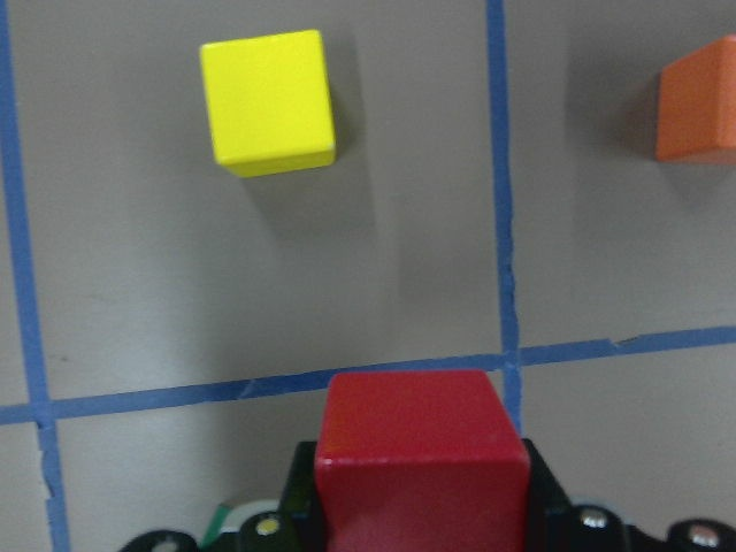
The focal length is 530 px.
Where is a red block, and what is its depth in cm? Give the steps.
Position in the image: (422, 465)
Edge pixels: (316, 461), (528, 461)
Apparent span = 528 - 316 = 212 px
Real span ≈ 4.9 cm
Depth = focal length * real span / apparent span = 530 * 4.9 / 212 = 12.2 cm
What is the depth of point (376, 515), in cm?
12.3
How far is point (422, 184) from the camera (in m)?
0.273
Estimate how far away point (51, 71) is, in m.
0.258
